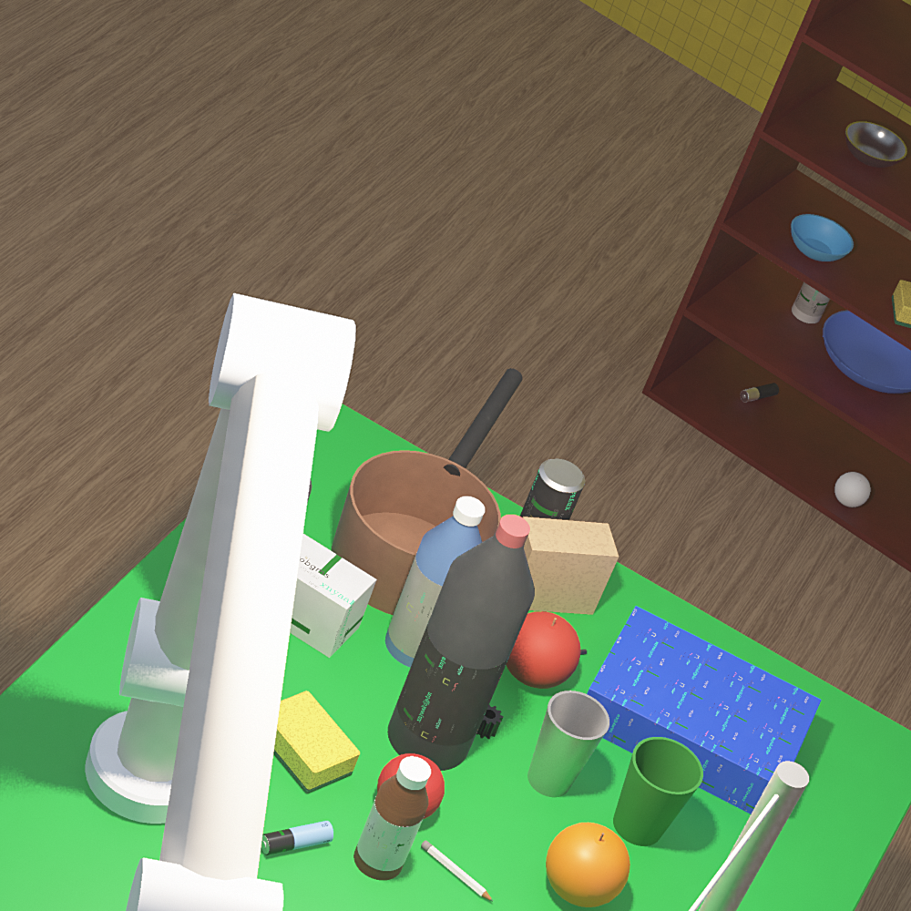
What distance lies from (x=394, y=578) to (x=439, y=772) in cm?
26.9

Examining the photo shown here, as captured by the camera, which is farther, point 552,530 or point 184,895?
point 552,530

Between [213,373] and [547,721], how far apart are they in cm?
64.7

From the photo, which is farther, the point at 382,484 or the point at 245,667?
the point at 382,484

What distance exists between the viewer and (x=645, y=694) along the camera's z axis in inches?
105.61

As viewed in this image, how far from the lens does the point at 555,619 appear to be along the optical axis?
268.4 centimetres

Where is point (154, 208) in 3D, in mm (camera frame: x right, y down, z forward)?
(-498, -409, 4194)

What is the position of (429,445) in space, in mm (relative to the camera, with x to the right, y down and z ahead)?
(-40, -15, 3939)

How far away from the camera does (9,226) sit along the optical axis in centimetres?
405.1

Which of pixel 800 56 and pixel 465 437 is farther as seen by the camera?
pixel 800 56

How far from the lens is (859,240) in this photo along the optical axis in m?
4.034

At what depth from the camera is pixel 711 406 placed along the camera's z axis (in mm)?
4198

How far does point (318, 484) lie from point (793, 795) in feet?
2.862

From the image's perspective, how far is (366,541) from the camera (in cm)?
270.6

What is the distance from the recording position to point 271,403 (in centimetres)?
200.7

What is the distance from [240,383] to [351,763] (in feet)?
2.071

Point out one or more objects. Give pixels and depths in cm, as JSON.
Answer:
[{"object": "sponge", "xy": [312, 744], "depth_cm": 252.5}, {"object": "bottle", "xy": [465, 648], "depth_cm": 247.9}]

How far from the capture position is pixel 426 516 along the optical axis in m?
2.865
